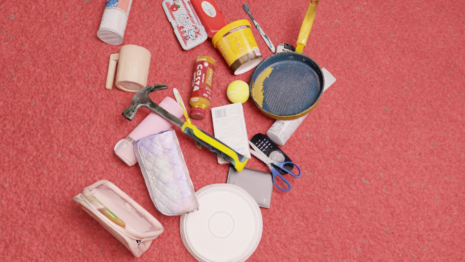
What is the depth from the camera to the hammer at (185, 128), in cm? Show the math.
Edges: (130, 104), (248, 159)
Physical size parallel to the image plane: about 32.5 cm
Size in pixels = sqrt((248 - 130)^2 + (159 - 104)^2) = 130 px
Focal length: about 330 px
Distance = focal length * physical size / size in pixels = 330 * 32.5 / 130 = 82.5 cm
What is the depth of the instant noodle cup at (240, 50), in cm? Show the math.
Edges: (226, 25), (251, 68)
Physical size parallel to the image plane: about 14.2 cm
Size in pixels = sqrt((251 - 226)^2 + (68 - 25)^2) = 50 px
Distance = focal length * physical size / size in pixels = 330 * 14.2 / 50 = 93.7 cm
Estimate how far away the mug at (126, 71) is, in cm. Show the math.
Edges: (133, 44), (126, 91)
Physical size parallel to the image plane: about 13.0 cm
Size in pixels = sqrt((133 - 126)^2 + (91 - 44)^2) = 48 px
Distance = focal length * physical size / size in pixels = 330 * 13.0 / 48 = 89.4 cm
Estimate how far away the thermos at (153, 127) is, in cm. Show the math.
Edges: (120, 159), (176, 102)
Physical size parallel to the image plane: about 20.8 cm
Size in pixels = sqrt((176 - 120)^2 + (159 - 102)^2) = 80 px
Distance = focal length * physical size / size in pixels = 330 * 20.8 / 80 = 85.8 cm
